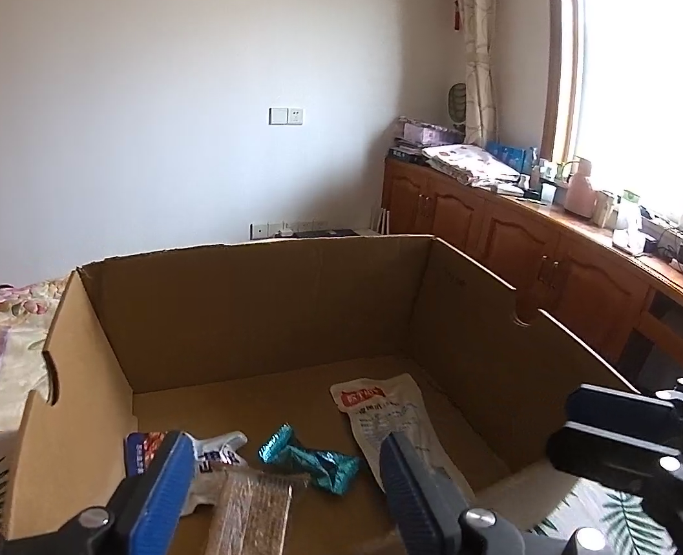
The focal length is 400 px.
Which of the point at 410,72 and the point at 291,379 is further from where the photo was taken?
the point at 410,72

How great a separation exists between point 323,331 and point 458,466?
162 mm

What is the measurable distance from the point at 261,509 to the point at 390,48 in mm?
2216

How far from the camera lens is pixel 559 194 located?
1530 millimetres

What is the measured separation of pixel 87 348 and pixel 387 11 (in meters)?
2.216

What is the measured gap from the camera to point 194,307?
287 millimetres

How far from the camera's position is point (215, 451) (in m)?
0.236

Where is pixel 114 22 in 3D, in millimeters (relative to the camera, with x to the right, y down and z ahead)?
(-914, -1172, 1261)

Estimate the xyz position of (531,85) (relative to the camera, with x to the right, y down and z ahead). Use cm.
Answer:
(94.6, -96.3, 163.0)

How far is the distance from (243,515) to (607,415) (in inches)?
7.97

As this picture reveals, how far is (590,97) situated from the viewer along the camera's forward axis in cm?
148.2

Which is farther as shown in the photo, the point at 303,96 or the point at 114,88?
the point at 303,96

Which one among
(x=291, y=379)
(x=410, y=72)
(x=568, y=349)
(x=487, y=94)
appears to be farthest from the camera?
(x=410, y=72)

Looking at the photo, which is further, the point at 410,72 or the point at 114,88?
the point at 410,72

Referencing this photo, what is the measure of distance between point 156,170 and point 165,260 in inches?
64.44

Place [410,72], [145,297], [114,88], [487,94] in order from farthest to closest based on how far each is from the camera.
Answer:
[410,72]
[487,94]
[114,88]
[145,297]

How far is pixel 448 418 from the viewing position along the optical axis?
1.043ft

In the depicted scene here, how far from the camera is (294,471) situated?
0.799 ft

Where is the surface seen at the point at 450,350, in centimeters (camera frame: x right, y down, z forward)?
(9.7, 6.2, 33.8)

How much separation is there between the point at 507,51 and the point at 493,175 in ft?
2.501

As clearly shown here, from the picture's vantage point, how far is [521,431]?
0.261 metres

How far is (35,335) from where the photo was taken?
2.343 feet

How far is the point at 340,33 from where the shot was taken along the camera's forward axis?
5.751 ft
